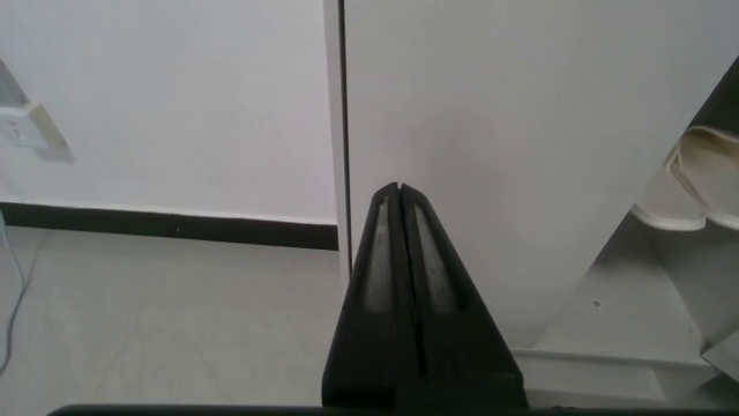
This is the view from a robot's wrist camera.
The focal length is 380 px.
Can you tell how far the dark baseboard at (173,225) is from the camera? Give it in centimetres. Number only.
70.0
Can you tell me whether the point at (79,229) or the point at (625,368) is closer to the camera?
point at (625,368)
Say the depth of the point at (176,60). Give it in centimetres. Number only.
49.4
please estimate depth for the point at (626,30)
Give it in centimetres. Number only.
20.0
How far from the point at (194,378) is the dark baseboard at (173,225)? Give it in centimetres. Number only.
28.4
Depth reading at the point at (322,175)? Give it in centimetres. Number only.
60.0
